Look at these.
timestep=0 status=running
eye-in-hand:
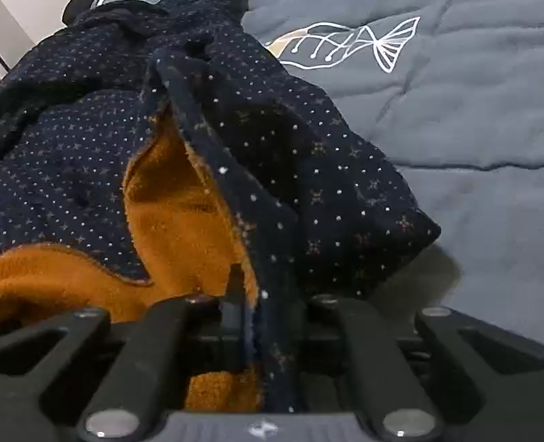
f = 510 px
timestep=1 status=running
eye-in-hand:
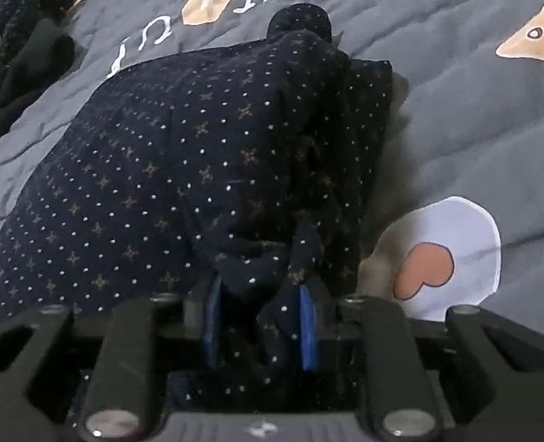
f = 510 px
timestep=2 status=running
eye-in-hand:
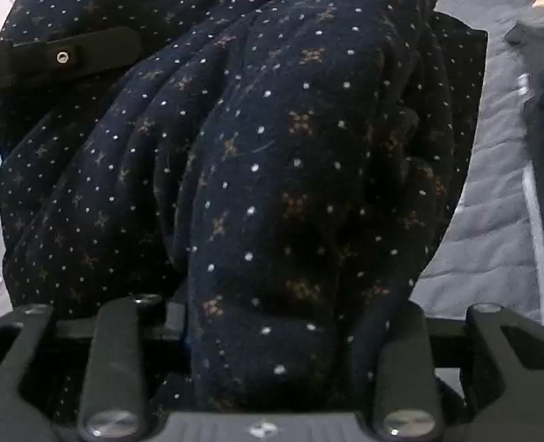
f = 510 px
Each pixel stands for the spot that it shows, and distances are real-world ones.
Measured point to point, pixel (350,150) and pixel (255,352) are 3.6 centimetres apart.
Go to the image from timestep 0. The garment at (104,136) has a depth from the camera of 30.7 centimetres.
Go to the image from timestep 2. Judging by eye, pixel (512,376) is 6.6 centimetres from the camera.
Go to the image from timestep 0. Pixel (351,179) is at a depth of 15.6 centimetres.
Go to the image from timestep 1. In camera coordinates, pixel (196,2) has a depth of 46.9 centimetres.
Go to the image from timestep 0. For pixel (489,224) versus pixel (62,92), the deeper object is pixel (62,92).
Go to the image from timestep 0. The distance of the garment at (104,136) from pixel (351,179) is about 20.3 centimetres.
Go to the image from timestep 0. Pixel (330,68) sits 30.1 centimetres from the camera.
